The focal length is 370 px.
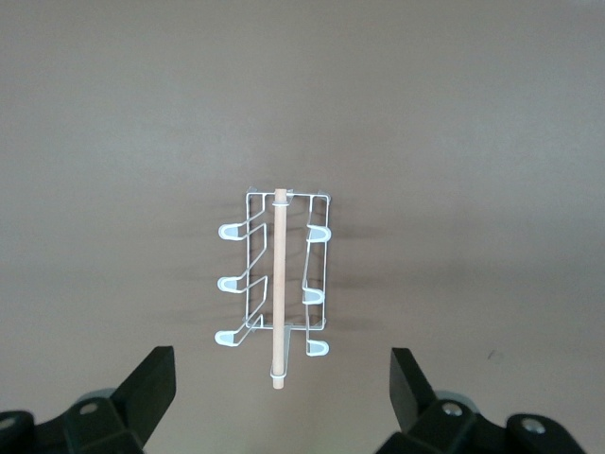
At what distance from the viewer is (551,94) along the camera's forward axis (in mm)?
570

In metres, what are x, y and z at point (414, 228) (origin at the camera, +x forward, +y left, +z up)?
(0.603, -0.179, 0.004)

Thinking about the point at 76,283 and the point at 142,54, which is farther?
the point at 76,283

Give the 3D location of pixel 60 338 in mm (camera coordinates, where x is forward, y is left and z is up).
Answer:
(637, 429, -188)

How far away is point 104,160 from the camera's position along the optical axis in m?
0.592

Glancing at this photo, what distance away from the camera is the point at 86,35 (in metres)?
0.564

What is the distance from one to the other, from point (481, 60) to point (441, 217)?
0.820 feet

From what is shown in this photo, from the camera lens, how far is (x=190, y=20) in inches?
22.04

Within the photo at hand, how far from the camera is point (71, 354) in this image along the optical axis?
0.642 m

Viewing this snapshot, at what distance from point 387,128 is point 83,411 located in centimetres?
55.8

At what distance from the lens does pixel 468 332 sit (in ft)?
2.060

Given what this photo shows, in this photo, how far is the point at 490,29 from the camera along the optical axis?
1.827 ft

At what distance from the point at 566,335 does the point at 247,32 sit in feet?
2.395

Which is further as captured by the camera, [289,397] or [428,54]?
[289,397]

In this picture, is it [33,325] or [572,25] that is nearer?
[572,25]

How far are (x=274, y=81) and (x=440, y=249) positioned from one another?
380 mm

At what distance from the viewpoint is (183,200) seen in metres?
0.600

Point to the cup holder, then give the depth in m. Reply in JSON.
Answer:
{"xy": [249, 328], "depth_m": 0.631}
